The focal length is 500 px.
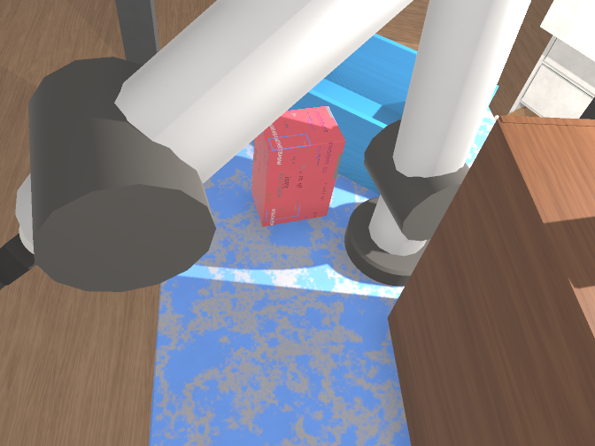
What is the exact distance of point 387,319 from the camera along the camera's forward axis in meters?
0.644

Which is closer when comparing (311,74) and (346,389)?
(311,74)

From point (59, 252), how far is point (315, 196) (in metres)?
0.446

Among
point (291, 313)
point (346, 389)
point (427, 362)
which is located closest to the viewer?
point (427, 362)

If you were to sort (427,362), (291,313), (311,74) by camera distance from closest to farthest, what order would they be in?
(311,74), (427,362), (291,313)

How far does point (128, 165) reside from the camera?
0.261 metres

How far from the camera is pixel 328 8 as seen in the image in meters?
0.284

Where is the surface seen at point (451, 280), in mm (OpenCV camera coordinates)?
(139, 52, 461)

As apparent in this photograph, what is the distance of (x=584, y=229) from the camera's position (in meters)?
0.327

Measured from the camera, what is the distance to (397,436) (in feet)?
1.828

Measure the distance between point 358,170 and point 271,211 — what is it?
161 mm

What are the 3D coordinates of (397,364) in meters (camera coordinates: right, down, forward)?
(0.118, 0.168, 0.605)

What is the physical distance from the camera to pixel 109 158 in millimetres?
262

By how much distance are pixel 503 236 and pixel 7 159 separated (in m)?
1.966

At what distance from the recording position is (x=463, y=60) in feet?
1.390

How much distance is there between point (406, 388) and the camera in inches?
22.44

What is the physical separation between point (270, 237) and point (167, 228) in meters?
0.414

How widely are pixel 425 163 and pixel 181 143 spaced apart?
31.4cm

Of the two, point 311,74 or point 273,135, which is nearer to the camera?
point 311,74

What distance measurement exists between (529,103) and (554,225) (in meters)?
1.711

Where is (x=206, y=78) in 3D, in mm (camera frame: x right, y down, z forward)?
(-51, -81, 281)

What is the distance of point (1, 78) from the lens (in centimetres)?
214.7
